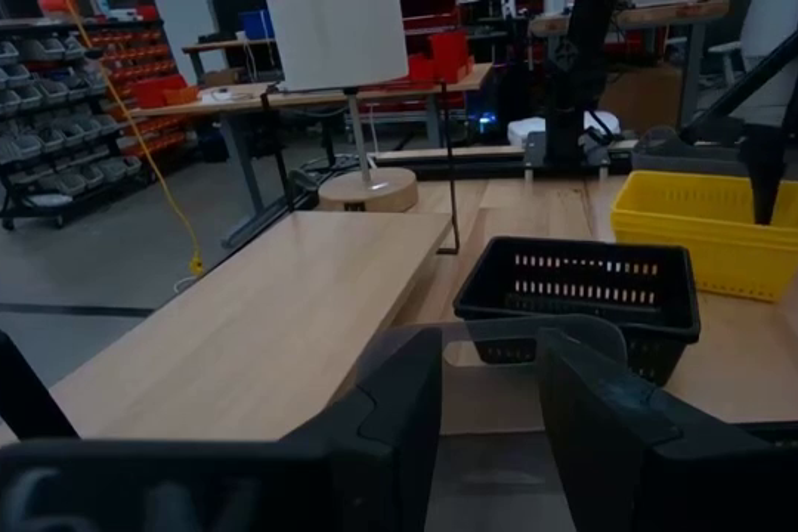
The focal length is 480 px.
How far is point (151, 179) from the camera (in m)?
3.997
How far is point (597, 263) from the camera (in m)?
0.396
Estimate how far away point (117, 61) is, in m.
3.833
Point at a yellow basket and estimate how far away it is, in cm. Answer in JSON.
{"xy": [741, 263], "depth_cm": 38.6}
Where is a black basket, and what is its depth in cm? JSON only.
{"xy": [537, 275], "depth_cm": 41.9}
